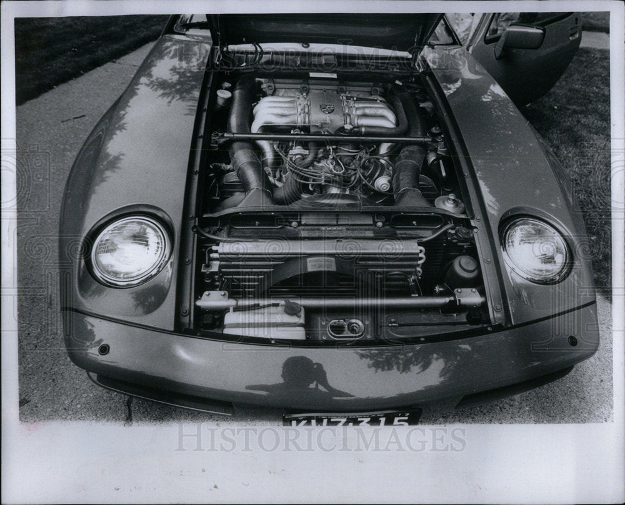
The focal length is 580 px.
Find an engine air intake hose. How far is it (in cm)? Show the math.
Location: (245, 148)
Edge pixels: (238, 82), (255, 205)
Apparent size = sqrt((255 - 238)**2 + (205 - 82)**2) = 124 px
Actual size ~ 44.2 cm
Distance from the camera = focal length * actual size / apparent size = 580 * 44.2 / 124 = 206.7 cm
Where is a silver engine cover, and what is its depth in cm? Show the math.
Location: (322, 108)
Edge pixels: (255, 107), (391, 108)
Apparent size = sqrt((391 - 255)**2 + (108 - 107)**2) = 136 px
Actual size ~ 52.7 cm
Distance from the camera = focal length * actual size / apparent size = 580 * 52.7 / 136 = 224.8 cm
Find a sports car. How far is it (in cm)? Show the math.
Location: (329, 218)
Edge pixels: (63, 241), (569, 200)
Apparent size = sqrt((569 - 63)**2 + (241 - 200)**2) = 508 px
Actual size ~ 163.2 cm
Distance from the camera = focal length * actual size / apparent size = 580 * 163.2 / 508 = 186.3 cm
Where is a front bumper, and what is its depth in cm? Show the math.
Location: (327, 367)
Edge pixels: (75, 363), (593, 352)
Apparent size = sqrt((593 - 75)**2 + (363 - 352)**2) = 518 px
Actual size ~ 144.5 cm
Distance from the camera = focal length * actual size / apparent size = 580 * 144.5 / 518 = 161.8 cm
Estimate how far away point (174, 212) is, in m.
1.796
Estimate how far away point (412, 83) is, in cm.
240.4
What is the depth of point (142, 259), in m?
1.730
